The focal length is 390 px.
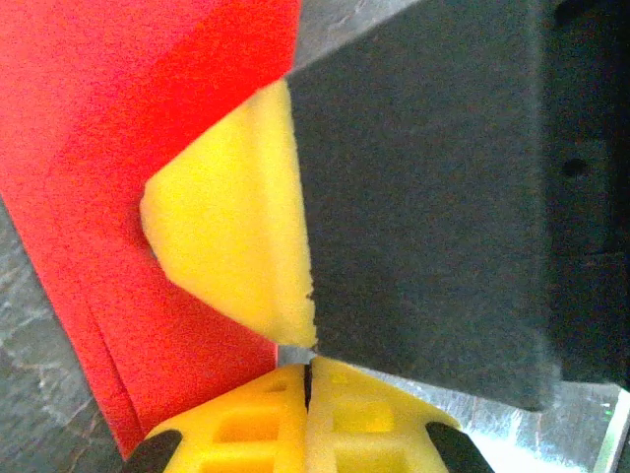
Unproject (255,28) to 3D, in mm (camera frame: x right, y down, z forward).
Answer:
(-13, -51, 94)

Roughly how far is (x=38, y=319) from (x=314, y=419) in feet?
0.162

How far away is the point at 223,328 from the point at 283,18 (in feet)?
0.257

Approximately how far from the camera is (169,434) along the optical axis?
62 mm

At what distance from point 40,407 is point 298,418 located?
1.70 inches

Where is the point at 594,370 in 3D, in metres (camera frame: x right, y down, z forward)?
(0.040, 0.019, 0.054)

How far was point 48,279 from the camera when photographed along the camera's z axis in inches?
2.57

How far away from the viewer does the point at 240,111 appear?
0.048m

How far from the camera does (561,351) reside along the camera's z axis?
0.177 feet

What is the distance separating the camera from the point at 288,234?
0.159 feet

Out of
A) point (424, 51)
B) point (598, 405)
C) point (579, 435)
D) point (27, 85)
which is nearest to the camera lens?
point (424, 51)

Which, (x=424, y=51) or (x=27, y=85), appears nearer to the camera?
(x=424, y=51)

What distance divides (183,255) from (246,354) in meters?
0.034

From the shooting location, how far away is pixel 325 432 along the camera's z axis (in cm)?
6.2

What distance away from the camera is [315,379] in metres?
0.080

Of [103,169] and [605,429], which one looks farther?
[605,429]

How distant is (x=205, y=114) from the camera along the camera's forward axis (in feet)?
0.277
